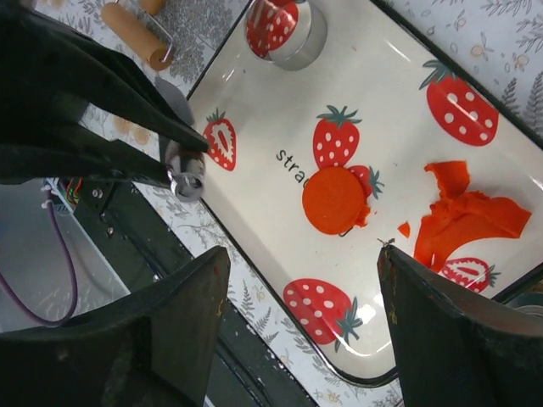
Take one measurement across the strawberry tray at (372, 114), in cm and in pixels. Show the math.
Actual span ≈ 26.8 cm
Edge pixels: (247, 258), (473, 88)
Span in the image = √((473 - 247)² + (258 - 88)²) = 283 px
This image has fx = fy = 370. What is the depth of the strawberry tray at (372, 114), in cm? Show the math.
Distance = focal length · actual span / span in the image = 370 · 26.8 / 283 = 35.0 cm
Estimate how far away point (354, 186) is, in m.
0.336
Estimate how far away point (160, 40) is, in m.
0.436
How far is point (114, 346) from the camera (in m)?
0.061
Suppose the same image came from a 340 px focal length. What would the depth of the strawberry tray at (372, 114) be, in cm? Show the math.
Distance = focal length · actual span / span in the image = 340 · 26.8 / 283 = 32.2 cm
